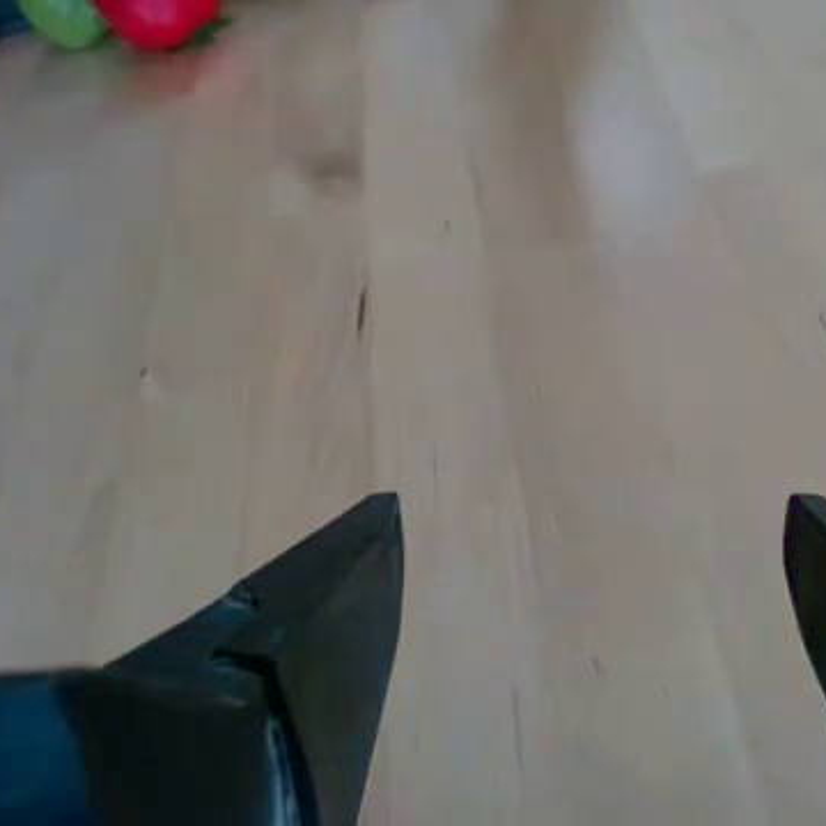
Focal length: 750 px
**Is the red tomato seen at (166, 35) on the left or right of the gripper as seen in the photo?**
Left

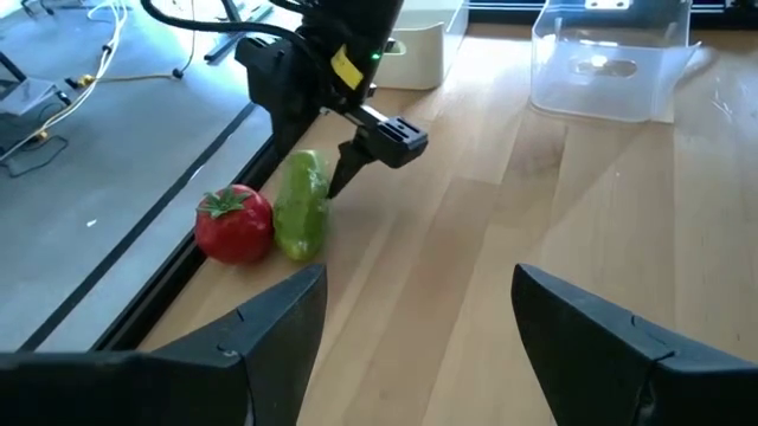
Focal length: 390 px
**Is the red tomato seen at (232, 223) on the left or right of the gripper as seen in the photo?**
Left

